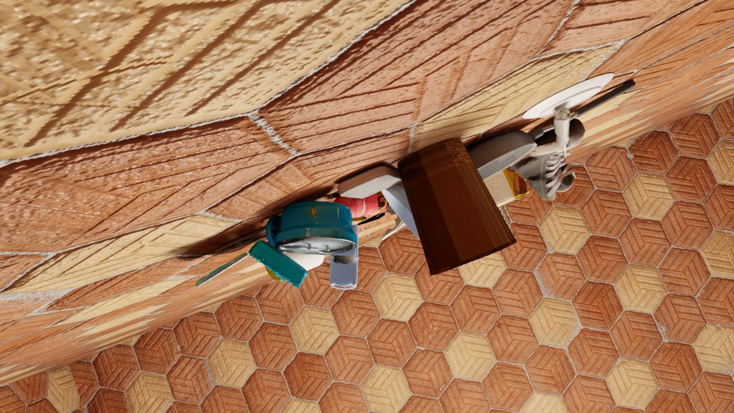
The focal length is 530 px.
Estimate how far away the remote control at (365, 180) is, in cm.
77.1
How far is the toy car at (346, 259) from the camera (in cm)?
108.1
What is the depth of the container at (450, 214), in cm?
76.6
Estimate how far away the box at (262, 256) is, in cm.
88.0
